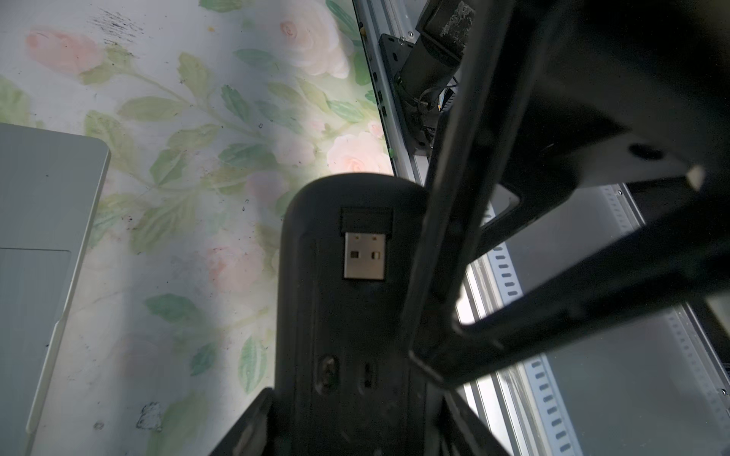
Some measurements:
**Compute the depth of the black mouse in camera coordinates. Roughly is fine.**
Relative to the camera, the black mouse sits at a depth of 7 centimetres.

**Which object, point (344, 94) or point (135, 314), has more distance to the camera?**
Of point (344, 94) and point (135, 314), the more distant from the viewpoint is point (344, 94).

**Estimate the true distance between point (72, 368) and point (230, 243). Roughly is fine.**
Measured point to point, point (72, 368) and point (230, 243) are 11 centimetres apart.

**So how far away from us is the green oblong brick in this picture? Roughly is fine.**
I'd need a view that shows the green oblong brick, and this one doesn't.

